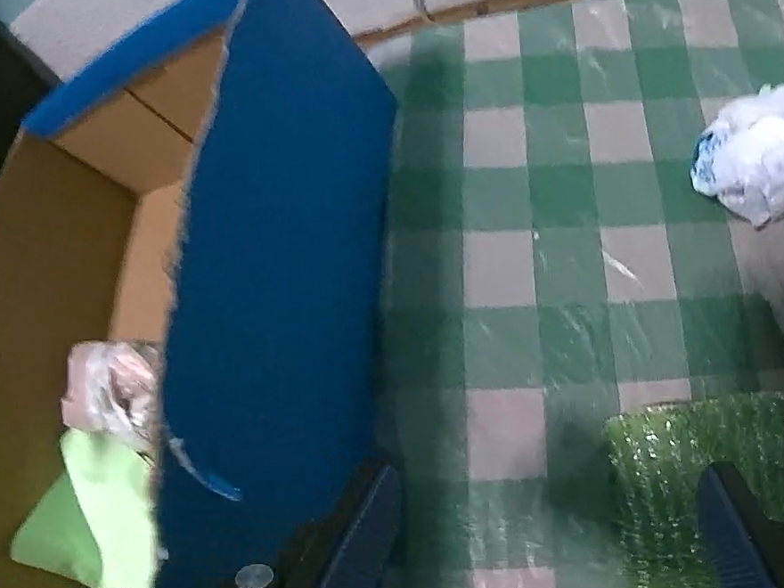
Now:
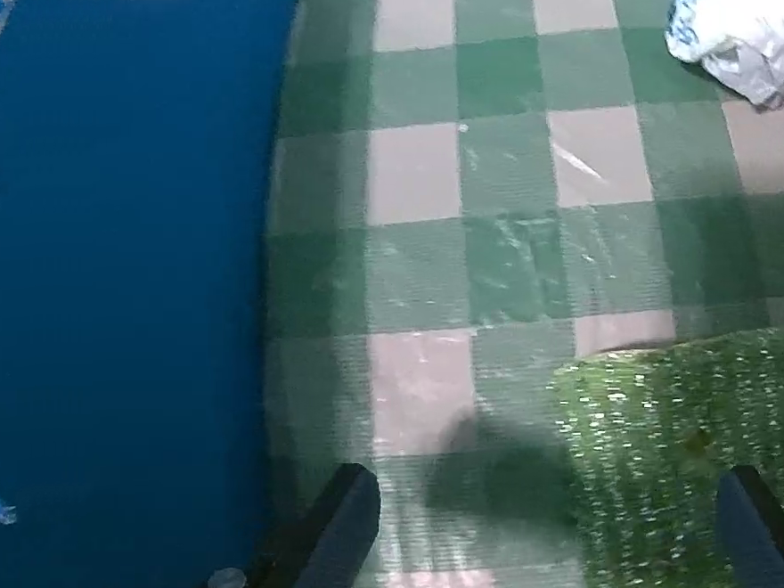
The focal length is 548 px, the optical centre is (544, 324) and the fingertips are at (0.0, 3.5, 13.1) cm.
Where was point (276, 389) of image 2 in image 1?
[389, 428]
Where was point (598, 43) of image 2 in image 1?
[638, 172]
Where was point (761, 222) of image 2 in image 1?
[753, 315]
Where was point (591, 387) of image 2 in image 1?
[633, 431]
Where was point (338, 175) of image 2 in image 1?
[440, 265]
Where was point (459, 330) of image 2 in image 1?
[535, 389]
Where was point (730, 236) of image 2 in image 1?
[731, 325]
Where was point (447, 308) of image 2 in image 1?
[526, 372]
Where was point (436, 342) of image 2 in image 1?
[518, 397]
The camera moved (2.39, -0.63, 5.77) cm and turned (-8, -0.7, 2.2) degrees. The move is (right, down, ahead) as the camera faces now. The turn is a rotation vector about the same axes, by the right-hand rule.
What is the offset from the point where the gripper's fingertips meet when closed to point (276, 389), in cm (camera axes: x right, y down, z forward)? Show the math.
In image 1: (389, 428)
Lens distortion: too large to triangulate
Depth by eye ≈ 15.2 cm
Right of the camera ≈ -8.1 cm
Down from the camera ≈ 2.0 cm
Offset = (right, down, depth) − fingertips = (-8.1, 2.0, 15.2) − (0.0, 3.5, 13.1) = (-8.1, -1.5, 2.1) cm
Is that point where the fingertips would close? no
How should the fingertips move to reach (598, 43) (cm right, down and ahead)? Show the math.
In image 1: (638, 172)
Lens distortion: noticeable, but triangulation still works here
With the camera's turn undone = (638, 172) rotated by (8, 0.7, -2.2) degrees = (642, 81)
Parallax in x = 642 − 598 = 44 px
Pixels from centre = 642 − 544 = 98 px
Depth = (focal length × move right − pixels from centre × move ahead) / parallax = (548 × 2.39 − 98 × 5.77) / 44 = (1309.72 − 565.46) / 44 = 744.26 / 44 = 16.9 cm
Right of the camera ≈ 1.8 cm
Down from the camera ≈ -9.6 cm
Offset = (right, down, depth) − fingertips = (1.8, -9.6, 16.9) − (0.0, 3.5, 13.1) = (1.8, -13.1, 3.8) cm
Is that point where the fingertips would close? no
